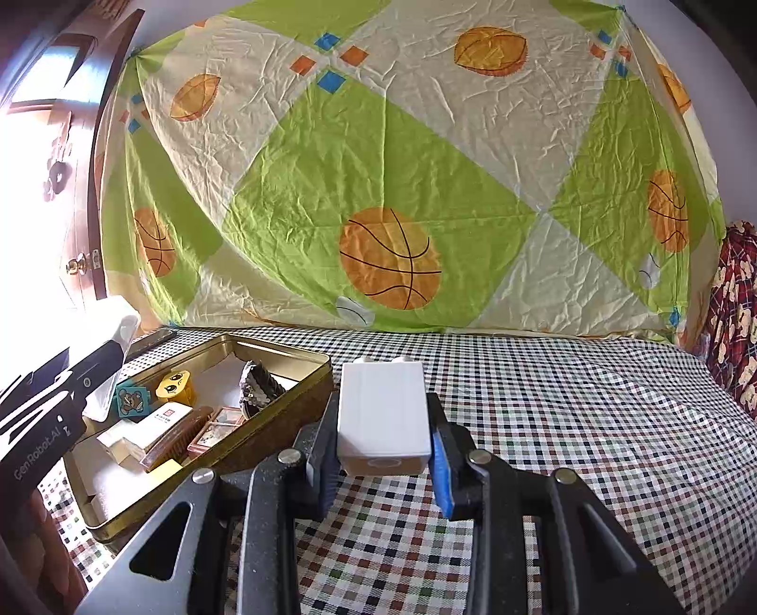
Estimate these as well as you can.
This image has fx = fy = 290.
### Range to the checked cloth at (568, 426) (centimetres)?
Estimated at 24 centimetres.

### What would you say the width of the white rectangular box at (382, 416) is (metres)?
0.03 metres

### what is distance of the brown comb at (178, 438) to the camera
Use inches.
The brown comb at (178, 438) sits about 8 inches away.

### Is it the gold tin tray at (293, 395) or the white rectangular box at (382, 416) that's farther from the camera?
The gold tin tray is further away.

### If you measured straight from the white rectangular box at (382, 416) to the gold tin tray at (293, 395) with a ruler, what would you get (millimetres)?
Around 166 millimetres, point to point.

